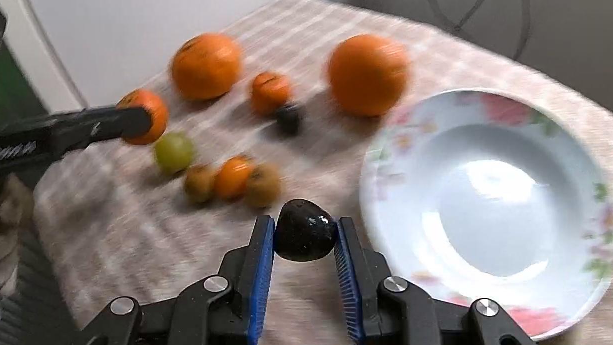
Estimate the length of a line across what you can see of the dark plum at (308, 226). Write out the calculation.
Real span ≈ 2.5 cm
Edges: (299, 262), (314, 203)
Apparent span = √((314 − 299)² + (262 − 203)²) = 61 px
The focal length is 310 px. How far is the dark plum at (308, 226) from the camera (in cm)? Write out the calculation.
Distance = focal length × real span / apparent span = 310 × 2.5 / 61 = 12.7 cm
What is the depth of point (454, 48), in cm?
30.2
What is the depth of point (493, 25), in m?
0.477
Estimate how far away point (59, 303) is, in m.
0.160
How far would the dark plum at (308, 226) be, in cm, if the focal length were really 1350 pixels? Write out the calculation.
Distance = focal length × real span / apparent span = 1350 × 2.5 / 61 = 55.3 cm
